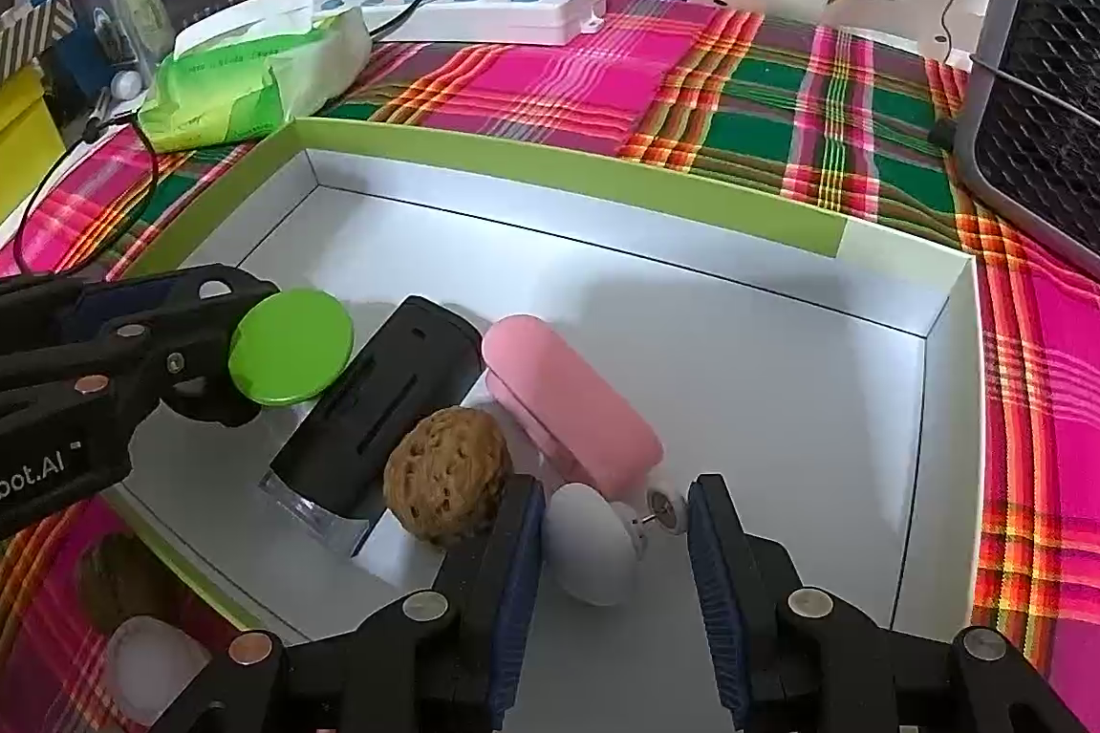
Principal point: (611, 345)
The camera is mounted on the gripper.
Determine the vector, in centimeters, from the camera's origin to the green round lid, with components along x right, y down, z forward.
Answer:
(-7.8, 0.0, 12.9)
